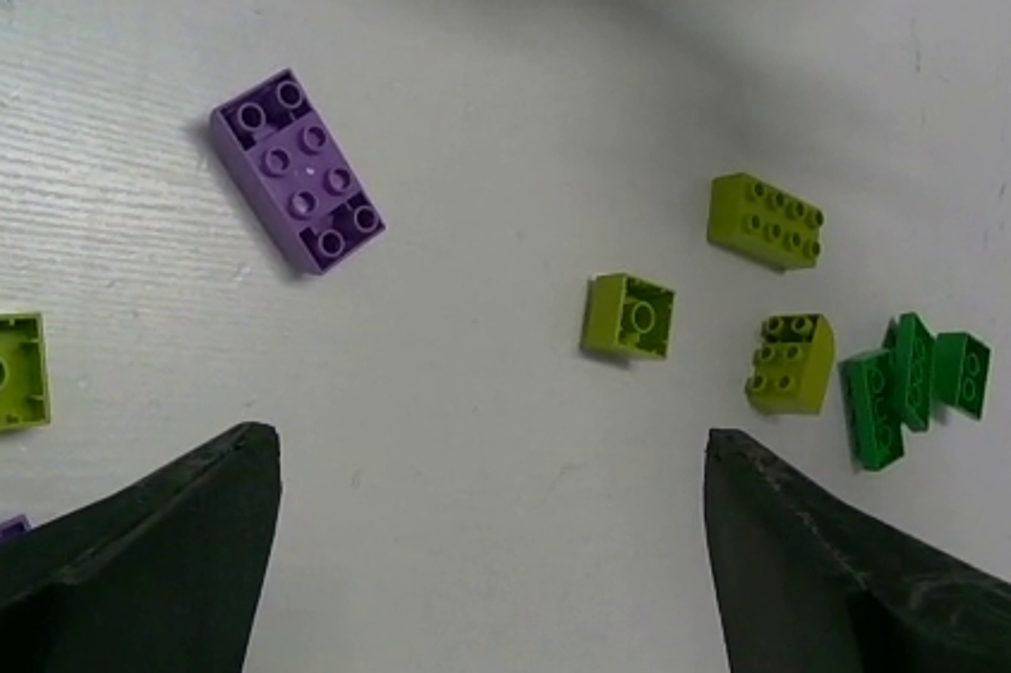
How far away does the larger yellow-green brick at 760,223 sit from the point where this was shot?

453 mm

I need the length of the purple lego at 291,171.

61 mm

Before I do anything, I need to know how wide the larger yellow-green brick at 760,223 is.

36 mm

